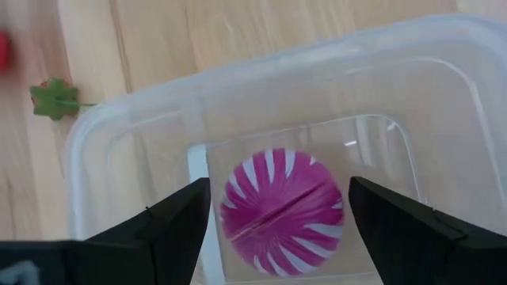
In the gripper's own coordinates, how far up or down is the fruit from its approach axis in cm? Number only. Use signs: + is up. -> -0.3
If I'm looking through this camera, how far away is the fruit in cm? Number only. -> 9.9
